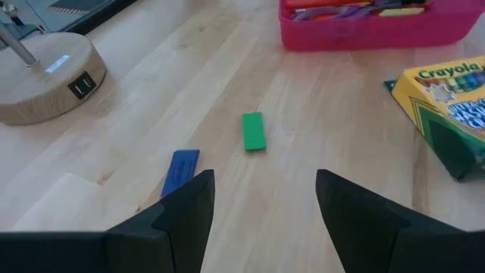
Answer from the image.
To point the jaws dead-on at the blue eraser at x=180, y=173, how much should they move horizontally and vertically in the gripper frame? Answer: Move 2.5 inches to the left and 1.6 inches down.
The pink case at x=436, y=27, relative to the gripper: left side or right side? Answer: Pretty sure it's right.
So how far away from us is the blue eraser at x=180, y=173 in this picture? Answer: Roughly 7.9 inches from the viewpoint.
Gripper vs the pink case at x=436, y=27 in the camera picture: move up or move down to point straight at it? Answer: Up, as the camera sees it.
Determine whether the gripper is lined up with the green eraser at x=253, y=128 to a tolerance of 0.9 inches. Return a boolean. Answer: true
